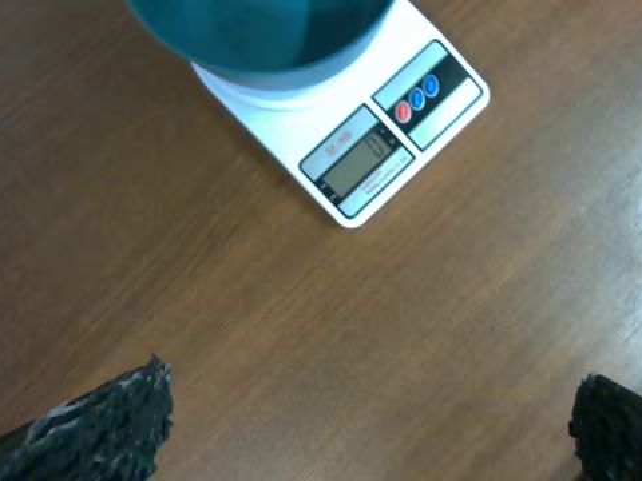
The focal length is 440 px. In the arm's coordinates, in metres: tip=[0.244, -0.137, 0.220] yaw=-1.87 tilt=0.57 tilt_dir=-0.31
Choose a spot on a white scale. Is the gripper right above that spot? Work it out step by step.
White scale: pixel (353, 131)
Spot straight below the gripper: (374, 320)
Offset right in the picture ≈ -0.017 m
Offset up in the picture ≈ 0.136 m
Picture right, in the arm's axes = (cos(yaw), sin(yaw)) = (cos(-1.87), sin(-1.87)) = (-0.295, -0.956)
Picture up, in the arm's axes = (-sin(yaw), cos(yaw)) = (0.956, -0.295)
Move = offset right * picture right + offset up * picture up = -0.017 * (-0.295, -0.956) + 0.136 * (0.956, -0.295) = (0.135, -0.024) m
New position = tip + move = (0.244, -0.137) + (0.135, -0.024) = (0.379, -0.161) m
Length of the move = sqrt(0.135^2 + (-0.024)^2) = 0.137 m
Lined up (within 0.02 m)? 0.137 >= 0.02, so no
